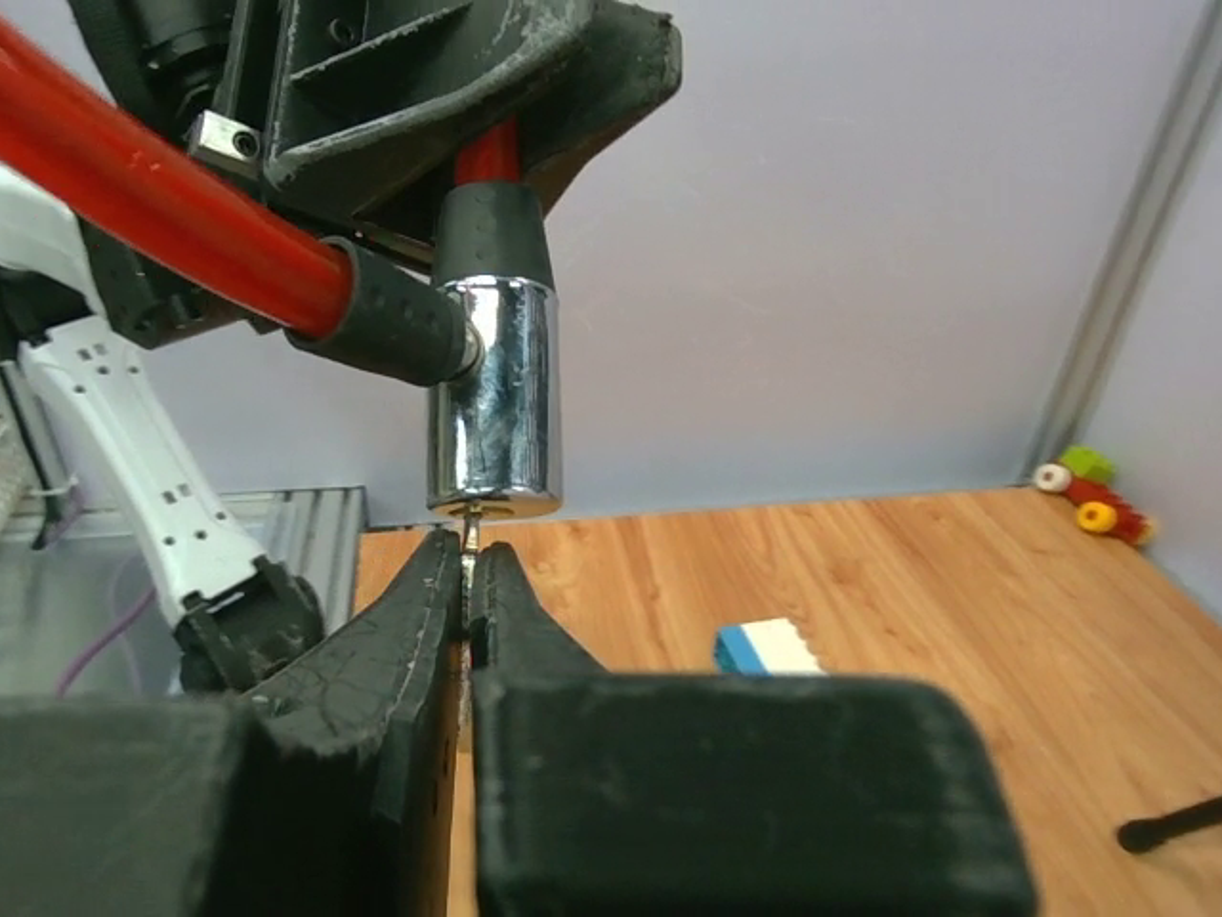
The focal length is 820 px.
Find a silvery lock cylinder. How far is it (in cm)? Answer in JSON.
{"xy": [491, 409], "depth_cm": 13.4}
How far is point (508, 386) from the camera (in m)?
0.135
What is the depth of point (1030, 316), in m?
0.780
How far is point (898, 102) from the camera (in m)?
0.668
